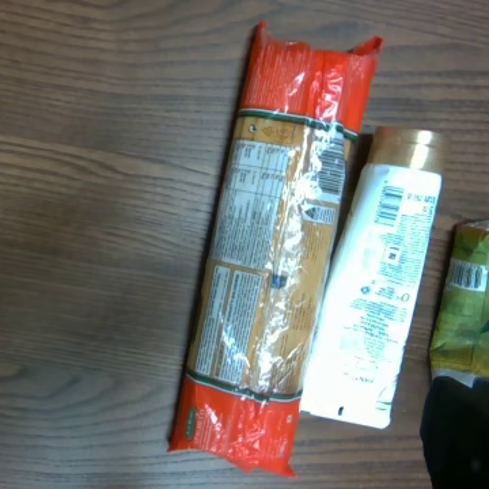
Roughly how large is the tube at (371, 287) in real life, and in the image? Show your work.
Real span ~ 21.0 cm
Edge pixels: (342, 419), (407, 129)
Apparent span = sqrt((407 - 342)**2 + (419 - 129)**2) = 297 px
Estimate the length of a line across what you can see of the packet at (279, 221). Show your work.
Real span ~ 27.5 cm
Edge pixels: (230, 460), (315, 49)
Apparent span = sqrt((315 - 230)**2 + (460 - 49)**2) = 420 px
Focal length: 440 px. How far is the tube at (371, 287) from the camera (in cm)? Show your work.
Distance = focal length * real span / apparent span = 440 * 21.0 / 297 = 31.1 cm
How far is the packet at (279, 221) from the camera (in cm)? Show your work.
Distance = focal length * real span / apparent span = 440 * 27.5 / 420 = 28.8 cm
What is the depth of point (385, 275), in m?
0.295
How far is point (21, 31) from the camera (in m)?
0.301
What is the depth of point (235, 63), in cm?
31.1
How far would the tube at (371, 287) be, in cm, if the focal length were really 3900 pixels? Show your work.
Distance = focal length * real span / apparent span = 3900 * 21.0 / 297 = 275.8 cm
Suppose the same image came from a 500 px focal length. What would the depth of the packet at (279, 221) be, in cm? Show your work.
Distance = focal length * real span / apparent span = 500 * 27.5 / 420 = 32.7 cm
